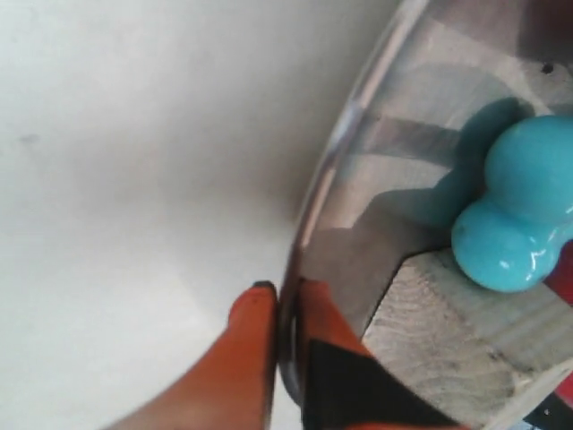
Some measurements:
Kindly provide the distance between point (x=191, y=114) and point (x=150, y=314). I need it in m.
Roughly 0.073 m.
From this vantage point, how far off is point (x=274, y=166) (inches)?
Around 5.5 in.
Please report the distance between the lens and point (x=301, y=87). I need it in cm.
Point (x=301, y=87) sits about 12.8 cm away.
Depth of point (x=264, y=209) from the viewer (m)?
It's about 0.147 m away.
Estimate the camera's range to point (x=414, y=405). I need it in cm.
It's 6.5 cm away.
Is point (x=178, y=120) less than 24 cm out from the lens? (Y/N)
Y
